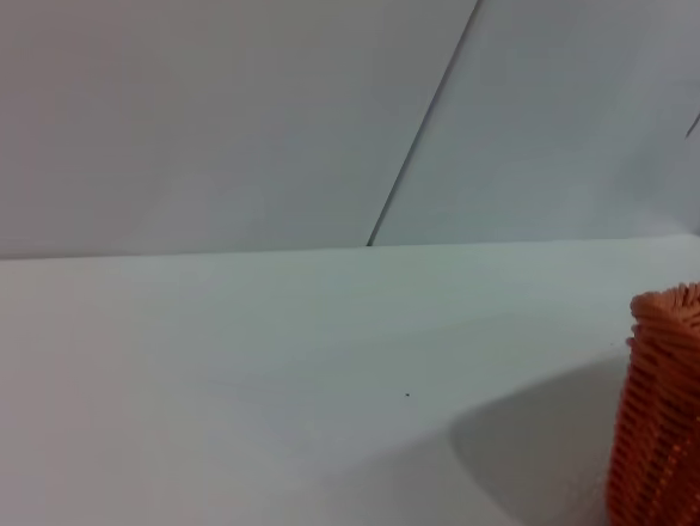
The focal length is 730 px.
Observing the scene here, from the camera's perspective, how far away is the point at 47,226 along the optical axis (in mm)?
420

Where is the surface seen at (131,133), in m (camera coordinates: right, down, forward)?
(-0.123, -0.073, 0.412)

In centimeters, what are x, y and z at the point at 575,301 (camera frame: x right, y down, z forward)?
(20.9, 3.6, 67.7)

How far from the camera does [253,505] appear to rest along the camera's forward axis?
1.096 feet

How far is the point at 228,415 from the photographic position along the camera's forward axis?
0.38 meters

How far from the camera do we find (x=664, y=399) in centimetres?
35.4

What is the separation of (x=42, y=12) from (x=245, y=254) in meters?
0.22

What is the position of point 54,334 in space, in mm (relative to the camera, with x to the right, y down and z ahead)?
(-155, 37, 385)

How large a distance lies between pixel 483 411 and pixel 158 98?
27.4cm

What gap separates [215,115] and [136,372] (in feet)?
0.52

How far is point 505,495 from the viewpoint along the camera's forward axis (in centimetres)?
40.4

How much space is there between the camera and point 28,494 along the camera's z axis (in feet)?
0.98

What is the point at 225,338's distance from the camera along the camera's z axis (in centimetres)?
43.3

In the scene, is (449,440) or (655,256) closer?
(449,440)

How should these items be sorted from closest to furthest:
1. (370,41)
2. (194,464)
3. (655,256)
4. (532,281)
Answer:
1. (194,464)
2. (370,41)
3. (532,281)
4. (655,256)

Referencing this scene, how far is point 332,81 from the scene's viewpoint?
0.47 meters

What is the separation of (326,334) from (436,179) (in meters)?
0.19

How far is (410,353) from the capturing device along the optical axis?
1.622ft

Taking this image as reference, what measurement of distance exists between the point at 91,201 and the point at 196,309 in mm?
88

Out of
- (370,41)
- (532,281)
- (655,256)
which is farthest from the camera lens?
(655,256)

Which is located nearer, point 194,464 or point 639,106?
point 194,464

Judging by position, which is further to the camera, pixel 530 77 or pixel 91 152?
pixel 530 77

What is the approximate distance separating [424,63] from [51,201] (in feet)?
0.85
